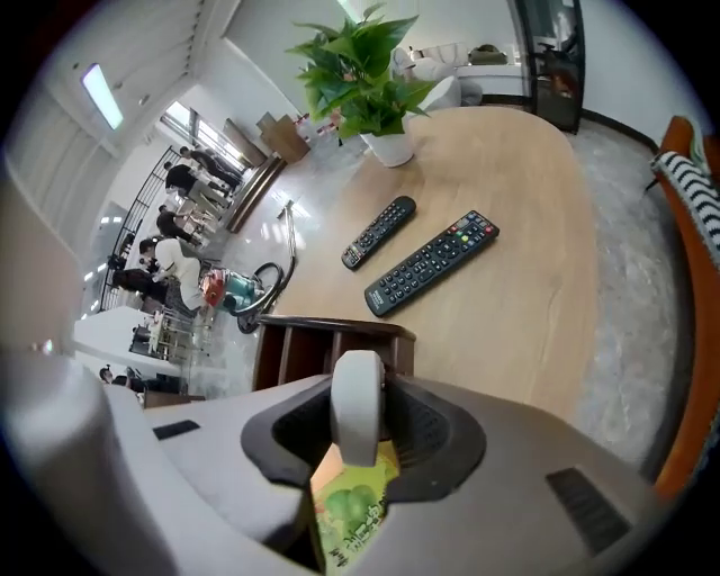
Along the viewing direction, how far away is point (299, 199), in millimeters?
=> Around 1614 mm.
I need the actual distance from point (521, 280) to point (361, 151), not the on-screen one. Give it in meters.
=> Around 1.851 m.
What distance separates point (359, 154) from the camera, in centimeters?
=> Around 138.4 cm.
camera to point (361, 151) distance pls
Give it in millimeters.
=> Around 1398 mm.
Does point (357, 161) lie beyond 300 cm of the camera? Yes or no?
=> No.
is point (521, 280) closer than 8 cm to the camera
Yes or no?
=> No.
